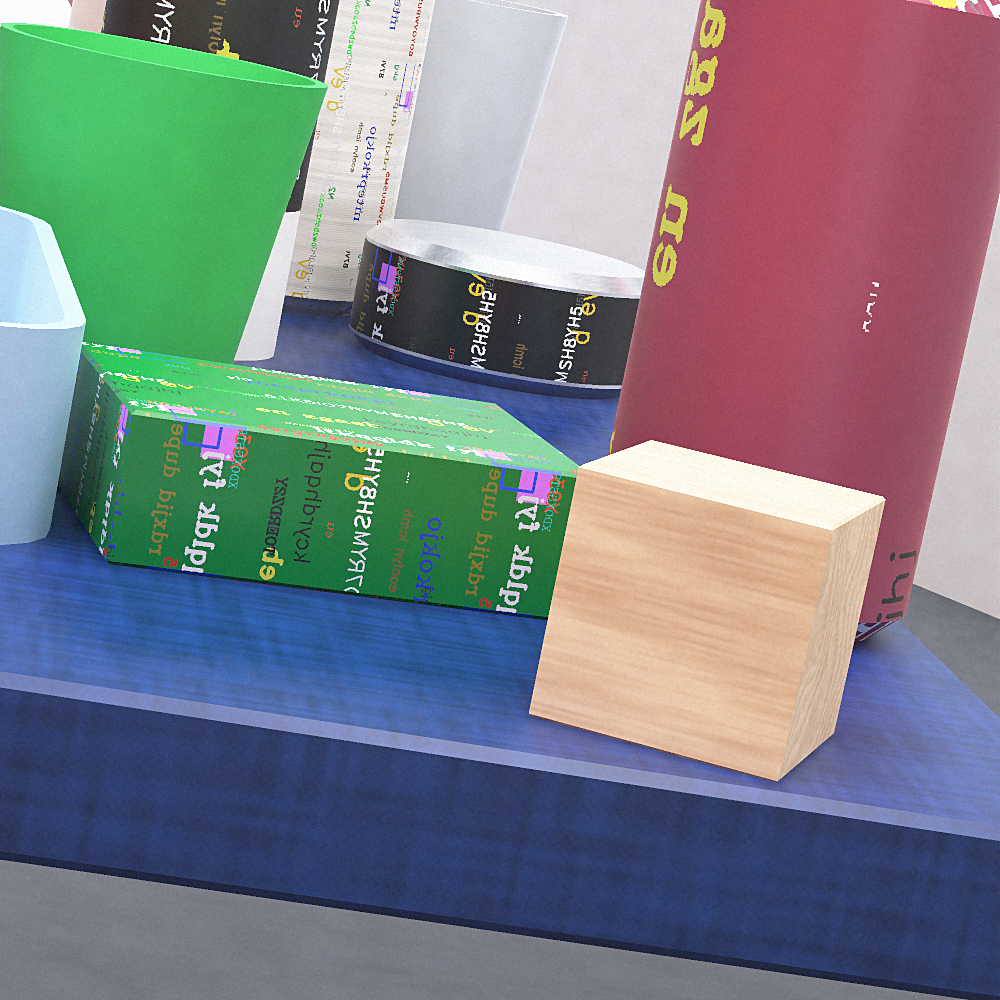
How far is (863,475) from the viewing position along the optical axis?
62.7 centimetres

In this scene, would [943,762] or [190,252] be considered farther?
[190,252]

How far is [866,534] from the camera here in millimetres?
548

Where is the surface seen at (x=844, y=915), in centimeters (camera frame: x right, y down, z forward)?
(5.6, 6.7, 52.4)

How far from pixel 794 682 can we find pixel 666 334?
0.425 ft

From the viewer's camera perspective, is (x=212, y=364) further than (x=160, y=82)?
No

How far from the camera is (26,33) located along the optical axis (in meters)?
0.753

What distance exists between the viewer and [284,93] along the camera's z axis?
0.752 m

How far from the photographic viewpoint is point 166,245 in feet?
2.466

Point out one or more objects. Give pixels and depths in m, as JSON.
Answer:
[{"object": "cup", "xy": [152, 178], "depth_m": 0.745}, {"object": "box", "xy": [314, 483], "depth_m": 0.592}]

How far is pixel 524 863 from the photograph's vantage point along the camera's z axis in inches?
20.26

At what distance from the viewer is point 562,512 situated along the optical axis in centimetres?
60.7

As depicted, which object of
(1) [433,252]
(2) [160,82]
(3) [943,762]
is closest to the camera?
(3) [943,762]

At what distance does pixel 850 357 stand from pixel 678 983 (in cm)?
197.9

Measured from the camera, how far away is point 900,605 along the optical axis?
647mm

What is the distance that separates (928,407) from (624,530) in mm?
126

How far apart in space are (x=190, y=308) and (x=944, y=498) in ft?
12.220

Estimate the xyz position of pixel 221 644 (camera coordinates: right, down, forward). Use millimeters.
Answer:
(-47, 24, 544)
